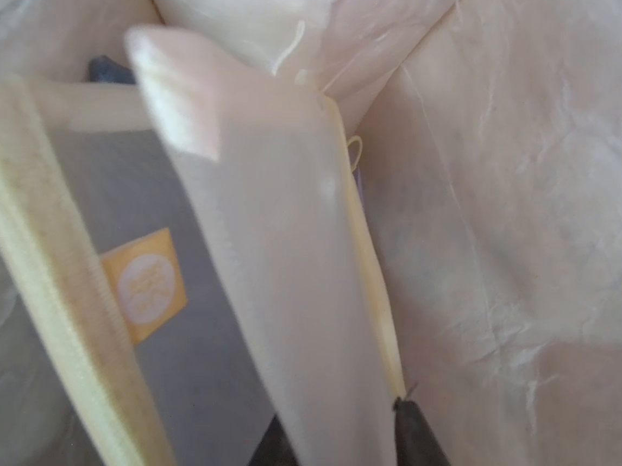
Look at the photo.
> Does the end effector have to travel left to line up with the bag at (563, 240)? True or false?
False
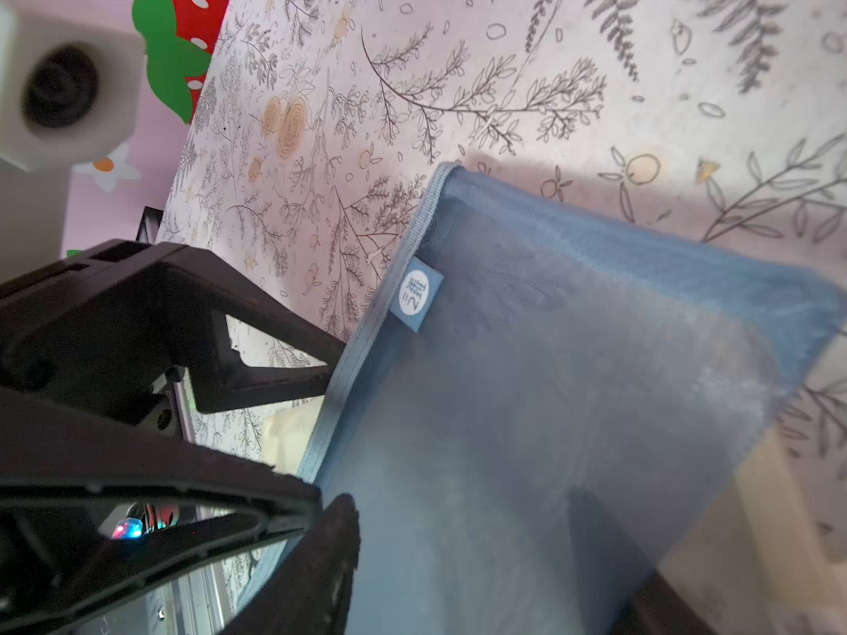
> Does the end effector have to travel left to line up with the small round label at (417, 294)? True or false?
True
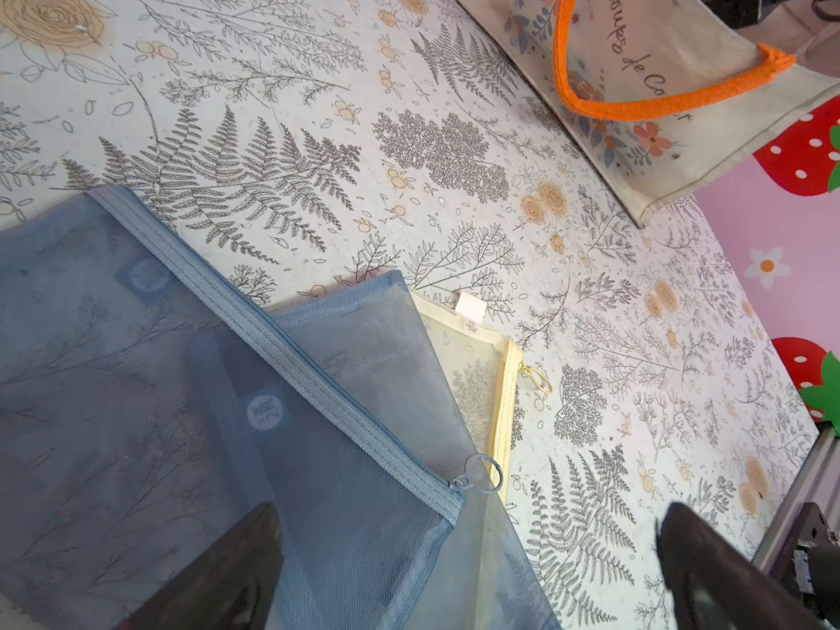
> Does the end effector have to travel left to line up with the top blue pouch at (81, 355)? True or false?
True
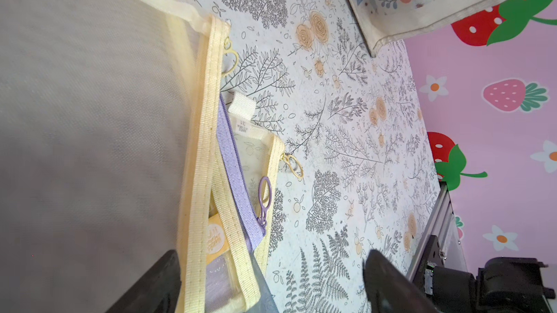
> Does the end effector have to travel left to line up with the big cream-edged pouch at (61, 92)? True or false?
True
